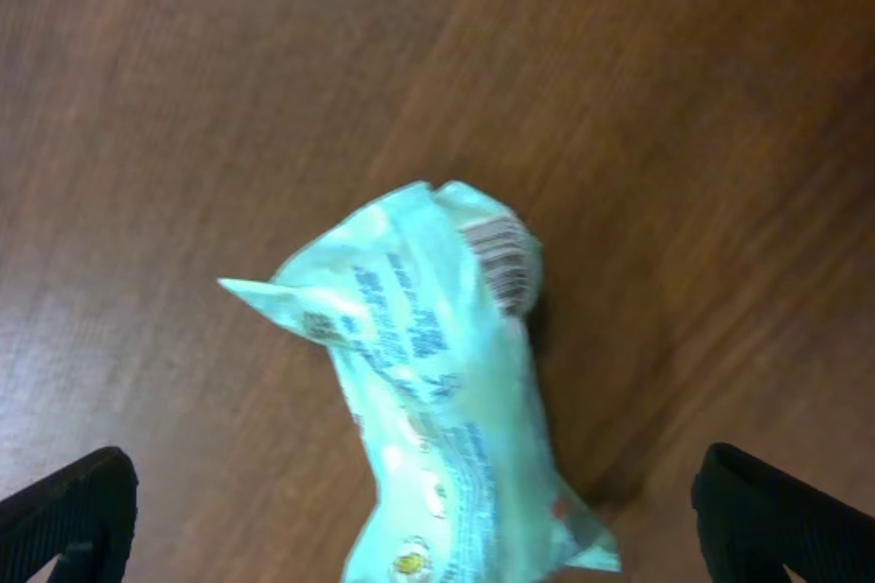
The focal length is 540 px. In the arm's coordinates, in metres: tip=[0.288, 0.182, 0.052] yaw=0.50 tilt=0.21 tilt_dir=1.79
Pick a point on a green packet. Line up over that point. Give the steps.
Green packet: at (409, 289)
Going straight down, the gripper lands at: (424, 420)
Gap right in the picture: about -0.003 m
Gap up in the picture: about 0.028 m
Picture right, in the arm's axes = (cos(yaw), sin(yaw)) = (cos(0.50), sin(0.50)) = (0.878, 0.479)
Picture up, in the arm's axes = (-sin(yaw), cos(yaw)) = (-0.479, 0.878)
Move = gap right * picture right + gap up * picture up = -0.003 * (0.878, 0.479) + 0.028 * (-0.479, 0.878) = (-0.016, 0.023) m
Target = tip + move = (0.288, 0.182) + (-0.016, 0.023) = (0.272, 0.205) m
Length of the move = sqrt((-0.016)^2 + 0.023^2) = 0.028 m
Lined up before the move (within 0.02 m)? 0.028 >= 0.02, so no
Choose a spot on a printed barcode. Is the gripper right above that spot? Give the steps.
Printed barcode: at (496, 235)
Going straight down, the gripper lands at: (424, 420)
Gap right in the picture: about 0.017 m
Gap up in the picture: about 0.037 m
Picture right, in the arm's axes = (cos(yaw), sin(yaw)) = (cos(0.50), sin(0.50)) = (0.878, 0.479)
Picture up, in the arm's axes = (-sin(yaw), cos(yaw)) = (-0.479, 0.878)
Move = gap right * picture right + gap up * picture up = 0.017 * (0.878, 0.479) + 0.037 * (-0.479, 0.878) = (-0.003, 0.041) m
Target = tip + move = (0.288, 0.182) + (-0.003, 0.041) = (0.285, 0.223) m
Length of the move = sqrt((-0.003)^2 + 0.041^2) = 0.041 m
Lined up (within 0.02 m)? 0.041 >= 0.02, so no
